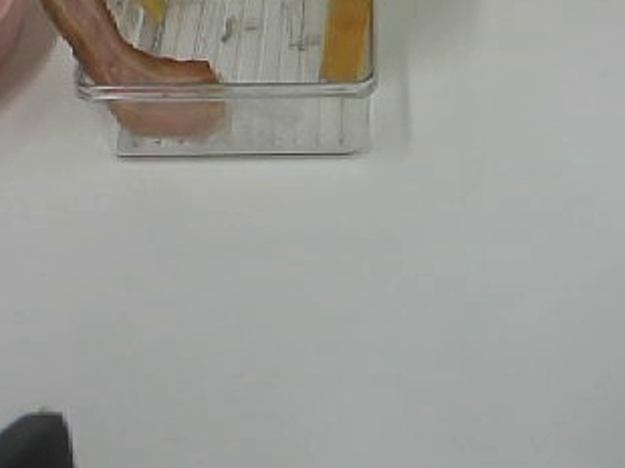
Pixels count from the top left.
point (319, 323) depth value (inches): 16
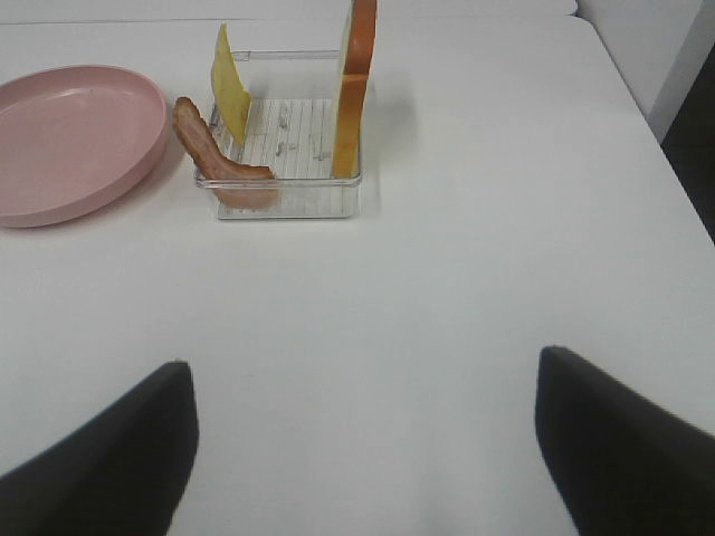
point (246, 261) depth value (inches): 18
